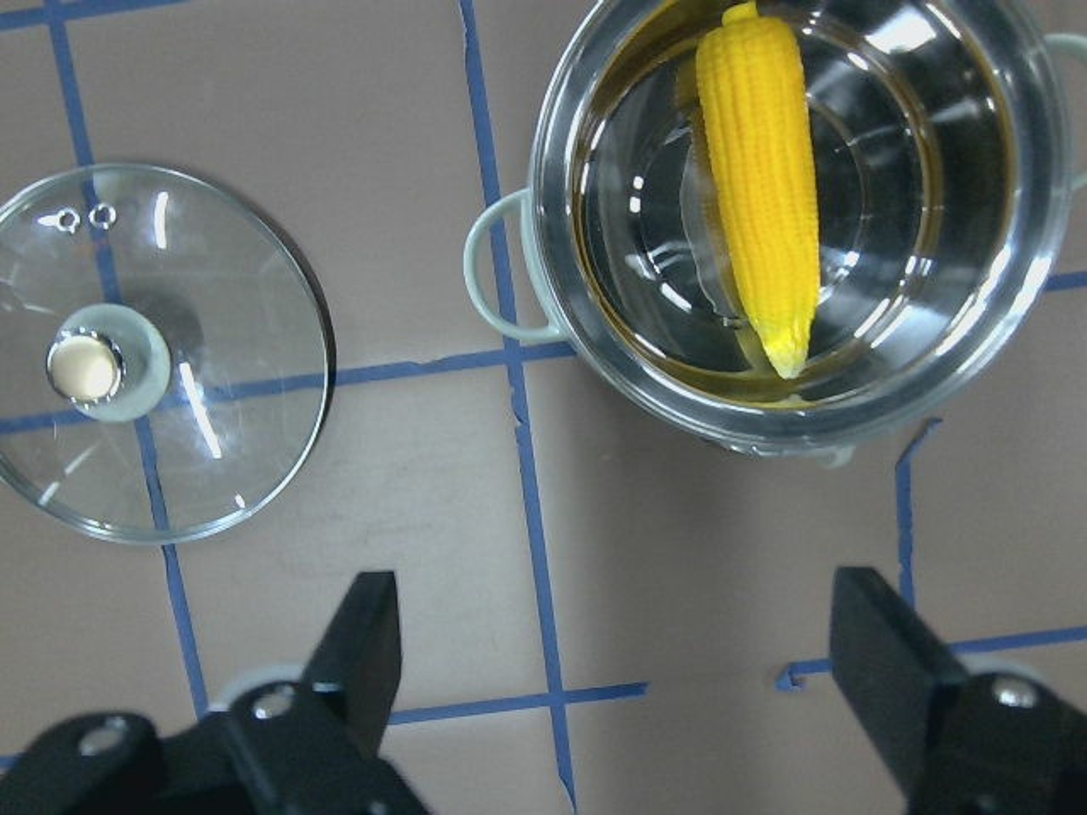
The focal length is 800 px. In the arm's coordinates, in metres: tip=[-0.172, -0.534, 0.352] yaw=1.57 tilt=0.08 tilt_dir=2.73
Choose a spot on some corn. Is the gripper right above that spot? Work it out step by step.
Corn: pixel (749, 68)
Spot straight below the gripper: (571, 393)
Gap right in the image ≈ 0.084 m
Gap up in the image ≈ 0.166 m
Image right, in the arm's axes = (cos(yaw), sin(yaw)) = (cos(1.57), sin(1.57)) = (0.001, 1.000)
Image up, in the arm's axes = (-sin(yaw), cos(yaw)) = (-1.000, 0.001)
Move = gap right · image right + gap up · image up = 0.084 · (0.001, 1.000) + 0.166 · (-1.000, 0.001) = (-0.166, 0.084) m
Goal = tip + move = (-0.172, -0.534) + (-0.166, 0.084) = (-0.338, -0.450) m
Distance to move = √((-0.166)² + 0.084²) = 0.186 m
Lined up (within 0.02 m)? 0.186 ≥ 0.02, so no
